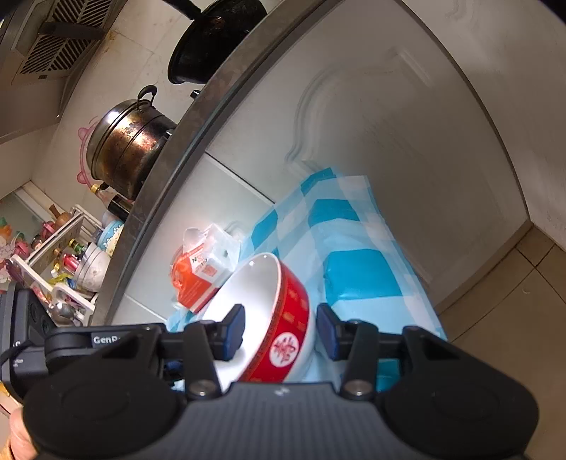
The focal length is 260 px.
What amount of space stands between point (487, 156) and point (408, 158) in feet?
0.575

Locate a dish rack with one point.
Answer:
(64, 262)

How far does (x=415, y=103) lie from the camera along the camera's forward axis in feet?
1.042

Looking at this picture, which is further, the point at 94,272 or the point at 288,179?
the point at 94,272

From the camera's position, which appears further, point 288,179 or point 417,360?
point 288,179

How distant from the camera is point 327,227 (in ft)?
0.766

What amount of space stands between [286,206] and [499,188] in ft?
1.408

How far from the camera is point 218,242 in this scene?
40.0 centimetres

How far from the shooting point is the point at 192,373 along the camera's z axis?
0.062 meters

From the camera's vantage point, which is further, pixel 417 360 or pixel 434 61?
pixel 434 61

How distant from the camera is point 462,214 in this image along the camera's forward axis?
0.417m

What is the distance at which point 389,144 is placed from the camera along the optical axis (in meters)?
0.356

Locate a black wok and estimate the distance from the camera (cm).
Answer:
(212, 39), 38.0 cm

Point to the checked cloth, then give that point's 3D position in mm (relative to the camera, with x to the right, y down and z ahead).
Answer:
[358,272], at (52, 17, 176)

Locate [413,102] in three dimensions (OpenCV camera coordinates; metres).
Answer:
(0.197, -0.219, 0.317)

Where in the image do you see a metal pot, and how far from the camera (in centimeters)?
(130, 148), 50.5 centimeters

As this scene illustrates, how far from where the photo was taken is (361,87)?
1.024ft

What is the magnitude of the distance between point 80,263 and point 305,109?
24.50 inches

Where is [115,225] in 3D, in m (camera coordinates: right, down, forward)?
(-0.474, -0.065, 0.640)

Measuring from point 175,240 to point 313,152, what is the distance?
0.281 m

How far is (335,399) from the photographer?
0.052m
